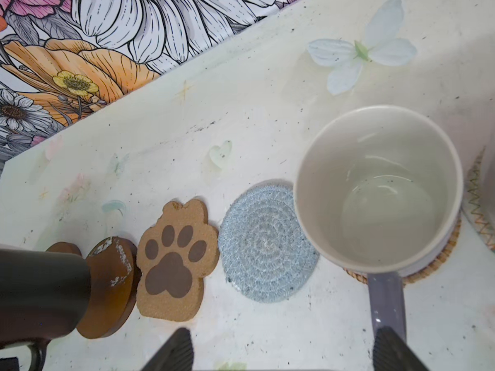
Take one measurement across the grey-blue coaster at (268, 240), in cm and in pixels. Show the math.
Real span ≈ 10.6 cm
Edges: (244, 192), (284, 300)
Span in the image = √((284 - 244)² + (300 - 192)²) = 115 px
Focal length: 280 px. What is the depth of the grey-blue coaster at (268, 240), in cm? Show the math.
Depth = focal length · real span / span in the image = 280 · 10.6 / 115 = 25.8 cm
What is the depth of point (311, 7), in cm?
34.2
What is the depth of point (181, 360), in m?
0.084
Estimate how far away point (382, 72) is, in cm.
27.0
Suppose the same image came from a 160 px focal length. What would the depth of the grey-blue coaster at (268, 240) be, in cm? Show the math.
Depth = focal length · real span / span in the image = 160 · 10.6 / 115 = 14.7 cm
